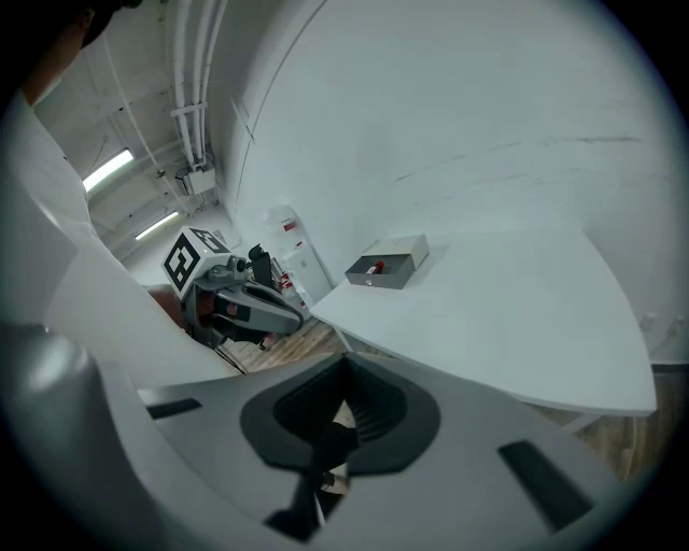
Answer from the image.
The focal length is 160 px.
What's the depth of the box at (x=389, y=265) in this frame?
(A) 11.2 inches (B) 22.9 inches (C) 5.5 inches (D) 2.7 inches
B
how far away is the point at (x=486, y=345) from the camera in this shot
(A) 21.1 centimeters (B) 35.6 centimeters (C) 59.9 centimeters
A
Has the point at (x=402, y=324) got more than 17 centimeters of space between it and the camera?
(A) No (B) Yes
B
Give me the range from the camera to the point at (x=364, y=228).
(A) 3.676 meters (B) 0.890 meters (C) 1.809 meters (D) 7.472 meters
B
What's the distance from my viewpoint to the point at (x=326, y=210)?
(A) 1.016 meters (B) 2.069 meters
A
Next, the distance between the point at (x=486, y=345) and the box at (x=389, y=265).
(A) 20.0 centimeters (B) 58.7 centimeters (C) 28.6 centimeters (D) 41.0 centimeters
D
